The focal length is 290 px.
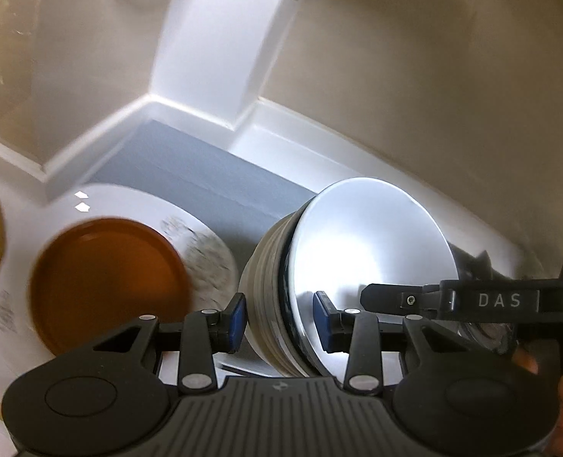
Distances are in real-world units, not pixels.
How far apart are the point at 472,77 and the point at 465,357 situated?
551 millimetres

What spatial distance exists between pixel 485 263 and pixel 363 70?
429mm

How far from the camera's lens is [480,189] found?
1.800 ft

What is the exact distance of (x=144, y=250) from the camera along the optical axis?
0.791ft

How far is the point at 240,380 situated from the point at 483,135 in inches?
24.76

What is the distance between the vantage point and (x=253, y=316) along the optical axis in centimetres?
14.2

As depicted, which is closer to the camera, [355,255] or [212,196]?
[355,255]

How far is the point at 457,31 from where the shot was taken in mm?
345

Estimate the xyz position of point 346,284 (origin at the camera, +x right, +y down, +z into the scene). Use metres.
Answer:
(0.044, 0.038, 0.189)

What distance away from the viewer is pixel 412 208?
18.1 cm

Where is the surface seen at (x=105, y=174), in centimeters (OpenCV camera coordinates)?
(-20.7, -6.4, 29.1)

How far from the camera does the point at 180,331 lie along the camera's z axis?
0.090 metres

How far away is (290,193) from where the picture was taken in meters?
0.417

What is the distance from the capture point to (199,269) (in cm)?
25.0

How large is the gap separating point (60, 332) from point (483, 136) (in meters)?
0.715

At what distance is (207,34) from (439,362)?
15.84 inches

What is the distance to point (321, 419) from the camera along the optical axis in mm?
49

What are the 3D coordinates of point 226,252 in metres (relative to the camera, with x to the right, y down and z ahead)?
(-0.050, 0.022, 0.259)

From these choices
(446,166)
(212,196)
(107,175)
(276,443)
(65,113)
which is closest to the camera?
(276,443)

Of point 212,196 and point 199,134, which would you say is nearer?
point 212,196

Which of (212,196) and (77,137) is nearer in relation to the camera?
(77,137)

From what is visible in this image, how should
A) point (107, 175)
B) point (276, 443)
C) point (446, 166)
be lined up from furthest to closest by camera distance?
point (446, 166)
point (107, 175)
point (276, 443)

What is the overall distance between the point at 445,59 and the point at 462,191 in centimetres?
30.4
